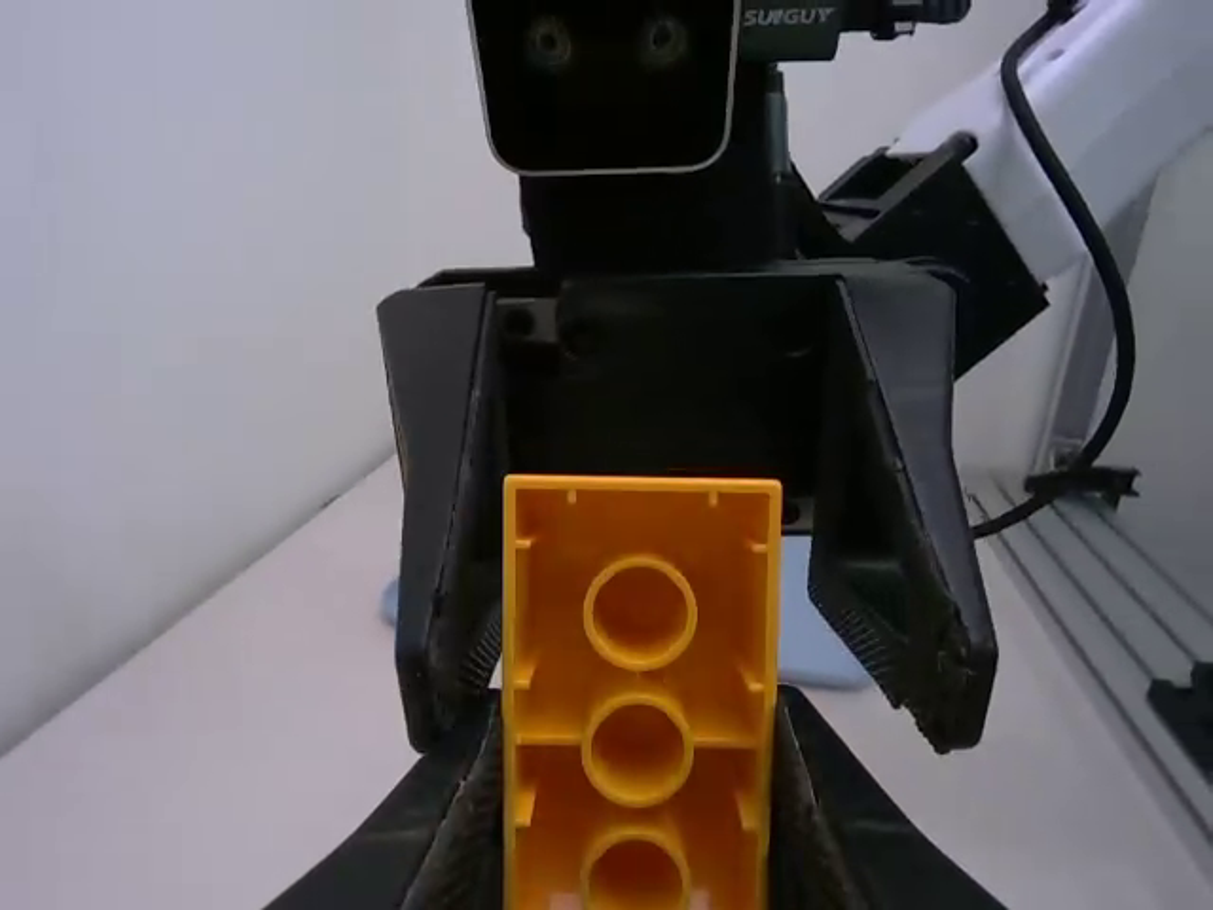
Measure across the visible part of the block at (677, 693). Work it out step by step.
Actual size ~ 3.0 cm
Opposite edges: (504, 692), (775, 695)
Size in the image = sqrt((775 - 504)**2 + (695 - 692)**2) = 271 px
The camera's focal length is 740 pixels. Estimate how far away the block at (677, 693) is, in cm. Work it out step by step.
Depth = focal length * actual size / size in the image = 740 * 3.0 / 271 = 8.2 cm
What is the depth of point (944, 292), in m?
0.13
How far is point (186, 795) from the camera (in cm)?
40.8
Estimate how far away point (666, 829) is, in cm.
6.0
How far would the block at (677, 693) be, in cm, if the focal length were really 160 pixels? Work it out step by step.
Depth = focal length * actual size / size in the image = 160 * 3.0 / 271 = 1.8 cm
